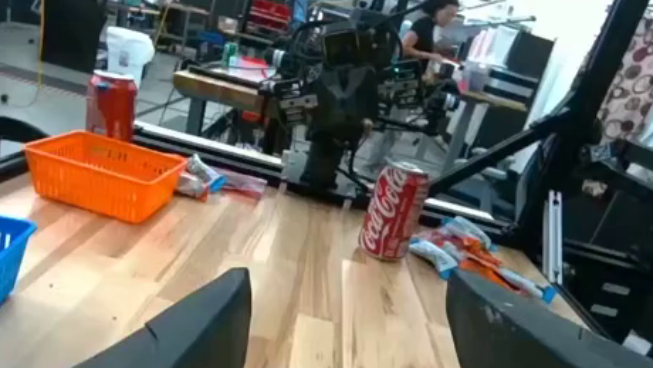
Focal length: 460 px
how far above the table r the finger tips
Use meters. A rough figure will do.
The drop is 0.19 m.

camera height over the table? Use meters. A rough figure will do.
The camera is at 0.25 m.

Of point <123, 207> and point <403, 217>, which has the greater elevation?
It's point <403, 217>.

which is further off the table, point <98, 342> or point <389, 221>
Point <389, 221> is higher.

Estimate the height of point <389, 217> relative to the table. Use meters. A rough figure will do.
Its height is 0.06 m.

